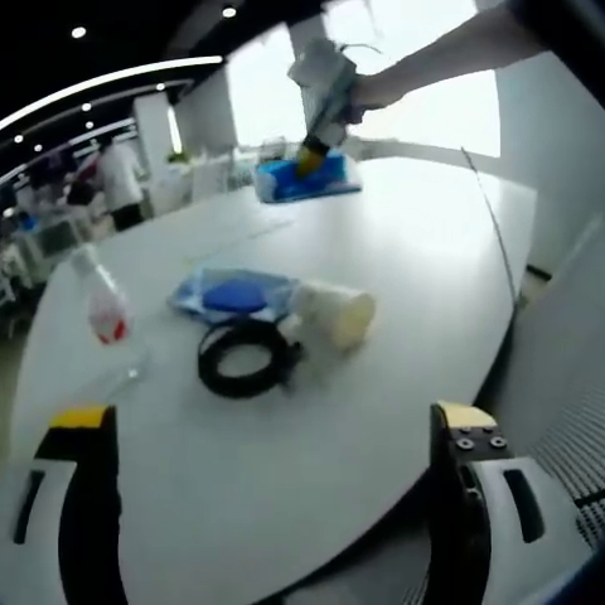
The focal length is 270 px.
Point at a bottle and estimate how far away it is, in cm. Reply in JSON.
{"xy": [110, 315], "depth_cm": 25.7}
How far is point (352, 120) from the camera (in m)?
0.283
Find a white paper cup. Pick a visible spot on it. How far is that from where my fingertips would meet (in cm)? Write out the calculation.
Where the fingertips would meet: at (266, 400), depth: about 12.4 cm
White paper cup: at (342, 311), depth: about 27.6 cm
Ahead = object depth - fingertip depth = 27.6 - 12.4 = 15.2 cm
Right of the fingertips: about 7.7 cm
Down from the fingertips: about -3.4 cm
Straight-line distance = sqrt(ahead^2 + right^2 + down^2) = sqrt(15.2^2 + 7.7^2 + (-3.4)^2) = 17.4 cm
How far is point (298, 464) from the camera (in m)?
0.197
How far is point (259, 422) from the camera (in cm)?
23.9
